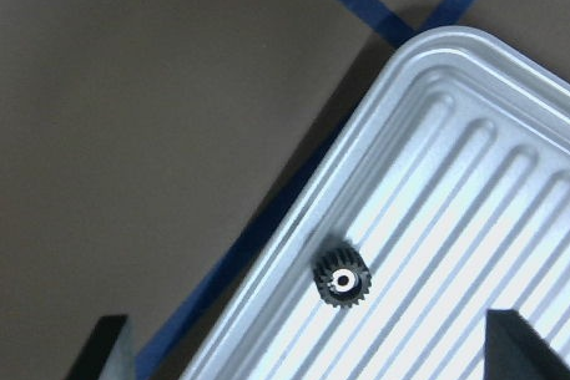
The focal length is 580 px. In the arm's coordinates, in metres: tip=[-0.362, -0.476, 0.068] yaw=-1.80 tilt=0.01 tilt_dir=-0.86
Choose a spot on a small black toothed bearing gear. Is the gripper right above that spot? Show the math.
Small black toothed bearing gear: pixel (341, 272)
Where the gripper would land: (291, 240)
Offset right in the image ≈ 0.019 m
Offset up in the image ≈ -0.010 m
Image right, in the arm's axes = (cos(yaw), sin(yaw)) = (cos(-1.80), sin(-1.80)) = (-0.227, -0.974)
Image up, in the arm's axes = (-sin(yaw), cos(yaw)) = (0.974, -0.227)
Move = offset right × image right + offset up × image up = 0.019 × (-0.227, -0.974) + (-0.010) × (0.974, -0.227) = (-0.014, -0.016) m
Goal = tip + move = (-0.362, -0.476) + (-0.014, -0.016) = (-0.376, -0.492) m
Length of the move = √((-0.014)² + (-0.016)²) = 0.021 m
Lined up (within 0.02 m)? 0.021 ≥ 0.02, so no
